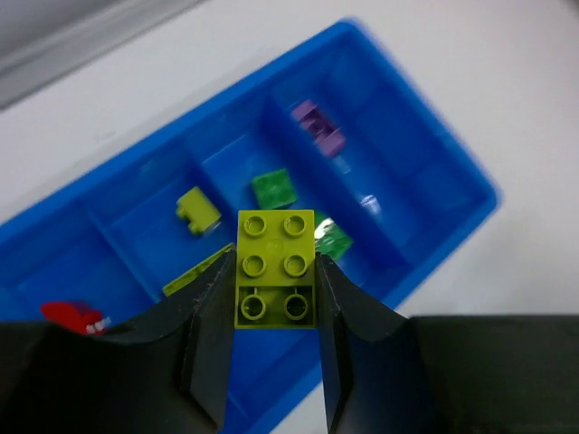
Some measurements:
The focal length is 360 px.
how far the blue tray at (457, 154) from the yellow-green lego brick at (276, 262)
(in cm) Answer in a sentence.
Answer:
As the crow flies, the blue tray at (457, 154) to the yellow-green lego brick at (276, 262) is 21.0 centimetres.
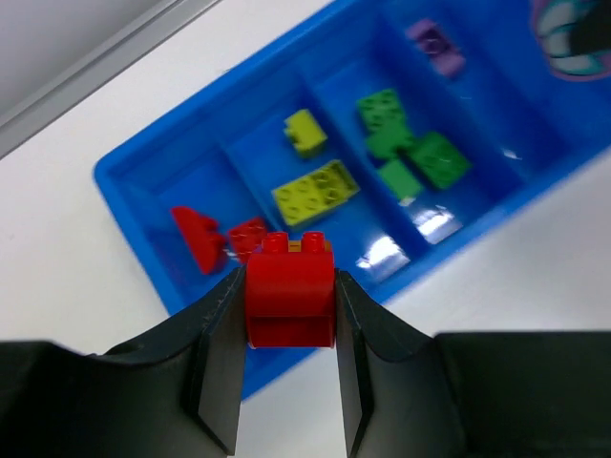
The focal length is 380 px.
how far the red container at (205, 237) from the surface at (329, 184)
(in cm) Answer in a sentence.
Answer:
As the crow flies, the red container at (205, 237) to the surface at (329, 184) is 10.9 centimetres.
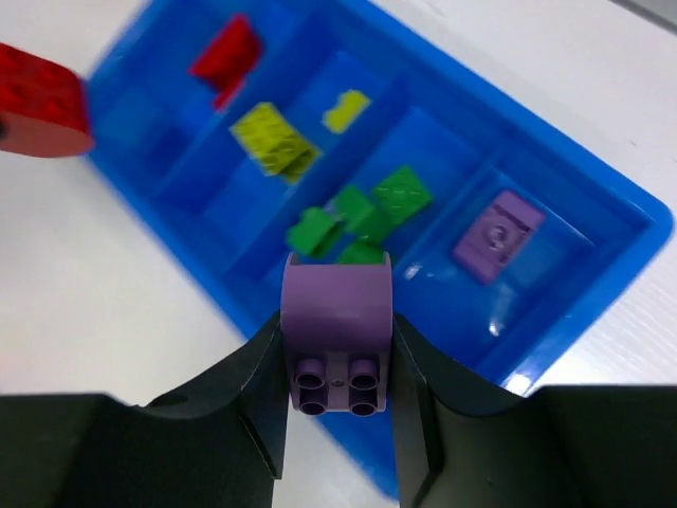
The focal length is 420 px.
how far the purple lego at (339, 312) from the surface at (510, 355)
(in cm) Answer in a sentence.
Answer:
As the crow flies, the purple lego at (339, 312) to the surface at (510, 355) is 15.6 centimetres.
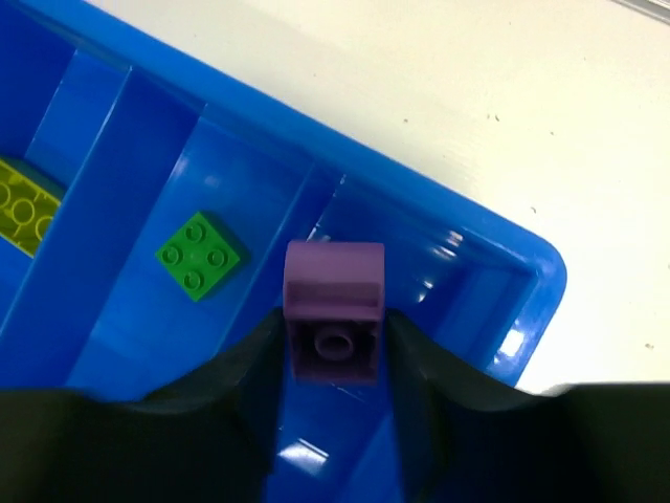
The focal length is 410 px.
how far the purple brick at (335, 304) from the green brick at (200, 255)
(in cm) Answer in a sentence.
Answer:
As the crow flies, the purple brick at (335, 304) to the green brick at (200, 255) is 9.6 centimetres.
